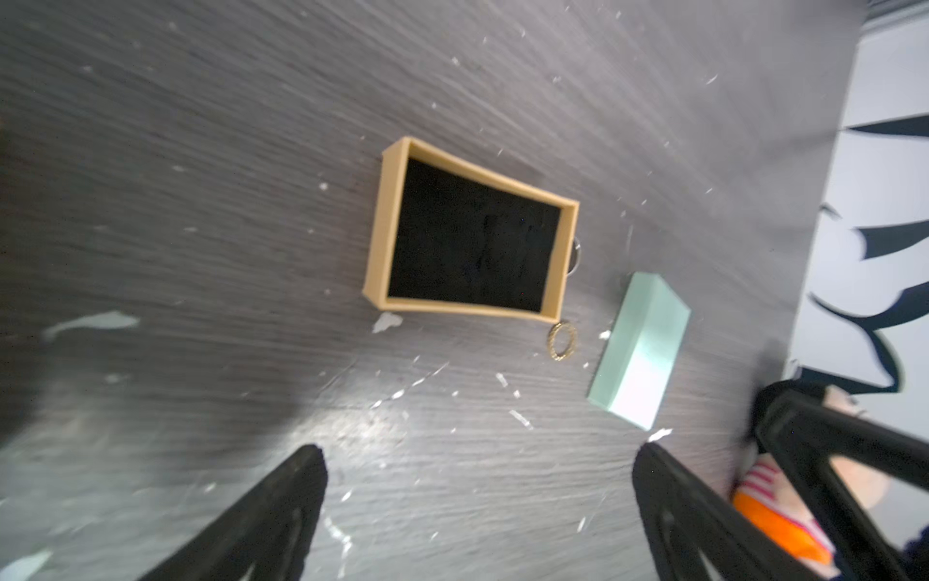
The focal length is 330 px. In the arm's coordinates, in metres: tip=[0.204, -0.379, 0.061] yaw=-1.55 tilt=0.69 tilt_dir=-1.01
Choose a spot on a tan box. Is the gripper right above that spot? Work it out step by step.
Tan box: at (408, 150)
Going straight down, the gripper lands at: (409, 398)
Gap right in the picture: about -0.004 m
Gap up in the picture: about 0.088 m
Picture right, in the arm's axes = (cos(yaw), sin(yaw)) = (cos(-1.55), sin(-1.55)) = (0.021, -1.000)
Picture up, in the arm's axes = (-sin(yaw), cos(yaw)) = (1.000, 0.021)
Move = gap right * picture right + gap up * picture up = -0.004 * (0.021, -1.000) + 0.088 * (1.000, 0.021) = (0.088, 0.006) m
Target = tip + move = (0.204, -0.379) + (0.088, 0.006) = (0.292, -0.373) m
Length of the move = sqrt(0.088^2 + 0.006^2) = 0.088 m
Lined up (within 0.02 m)? 0.088 >= 0.02, so no
